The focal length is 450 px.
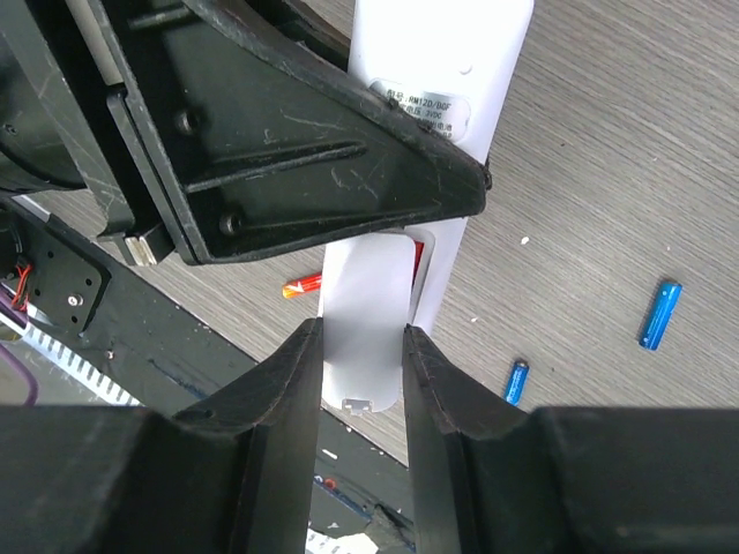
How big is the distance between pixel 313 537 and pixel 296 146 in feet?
1.200

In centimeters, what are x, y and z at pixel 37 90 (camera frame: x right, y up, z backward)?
(-7.8, 4.4, -10.5)

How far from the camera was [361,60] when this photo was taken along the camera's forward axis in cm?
11.6

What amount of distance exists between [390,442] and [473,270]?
0.487 ft

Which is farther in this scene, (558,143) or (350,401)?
(558,143)

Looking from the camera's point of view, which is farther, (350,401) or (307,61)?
(350,401)

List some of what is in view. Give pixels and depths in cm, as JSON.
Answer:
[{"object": "cover", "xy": [365, 302], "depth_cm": 13.8}]

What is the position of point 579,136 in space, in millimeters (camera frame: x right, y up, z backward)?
(120, 81, -260)

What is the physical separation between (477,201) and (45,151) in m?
0.123

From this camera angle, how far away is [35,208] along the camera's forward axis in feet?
1.198

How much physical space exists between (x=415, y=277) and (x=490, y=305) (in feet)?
0.544

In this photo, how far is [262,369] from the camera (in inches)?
3.90

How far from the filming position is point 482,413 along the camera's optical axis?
2.97 inches

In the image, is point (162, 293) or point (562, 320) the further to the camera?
point (162, 293)

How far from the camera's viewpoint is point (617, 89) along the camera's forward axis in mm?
250

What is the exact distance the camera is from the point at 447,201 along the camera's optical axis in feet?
0.401

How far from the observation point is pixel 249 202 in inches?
5.12

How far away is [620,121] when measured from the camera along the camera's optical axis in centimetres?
25.3
